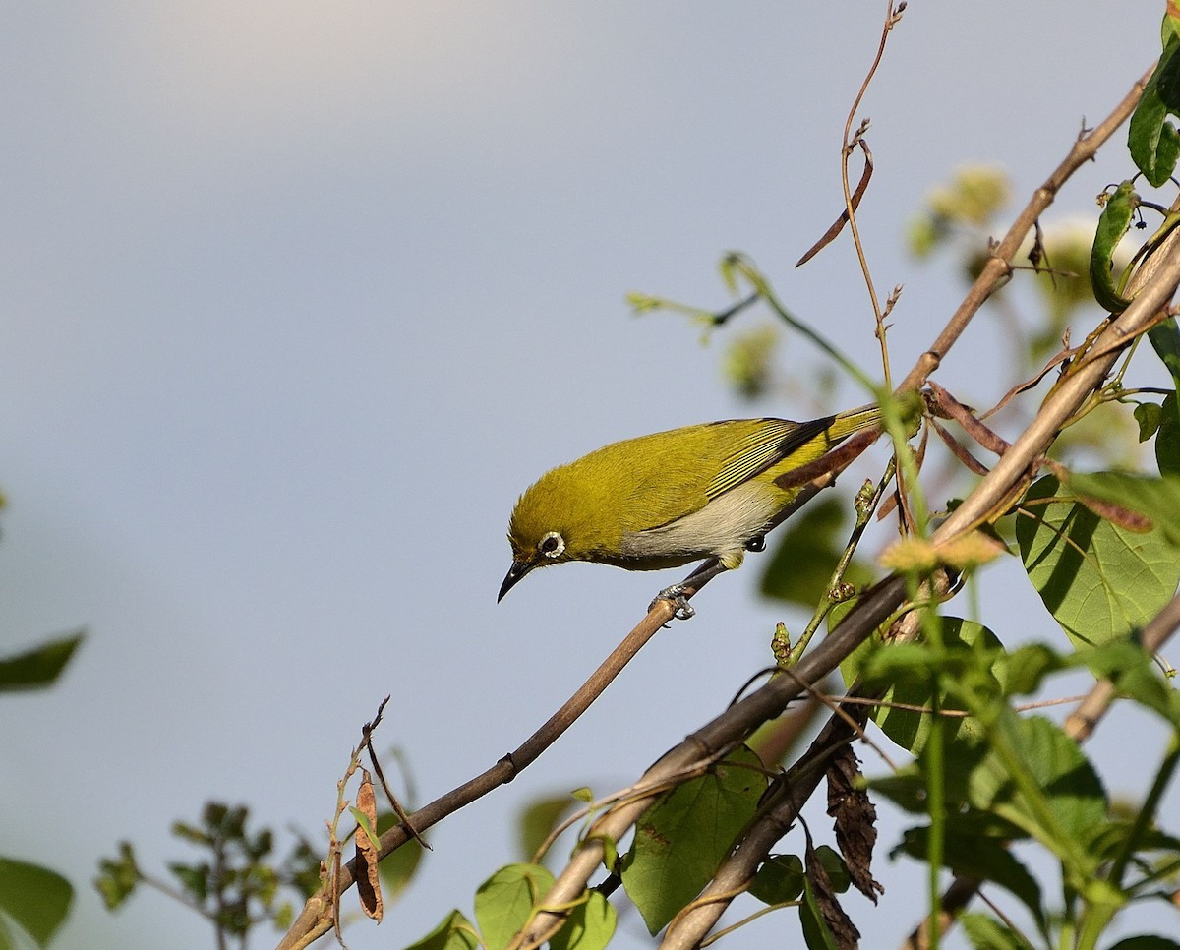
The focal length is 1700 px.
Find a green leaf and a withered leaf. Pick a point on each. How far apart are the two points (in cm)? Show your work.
Green leaf: pixel (689, 836), depth ≈ 42.6 cm
Withered leaf: pixel (854, 821), depth ≈ 40.8 cm
Offset in the image plane ≈ 3.9 cm
Depth offset = 42.6 − 40.8 = 1.8 cm
Total distance = √(offset in the image plane² + depth offset²) = √(3.9² + 1.8²) = 4.3 cm
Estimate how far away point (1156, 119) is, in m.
0.445
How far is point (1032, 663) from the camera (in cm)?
35.0
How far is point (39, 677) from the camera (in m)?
0.389
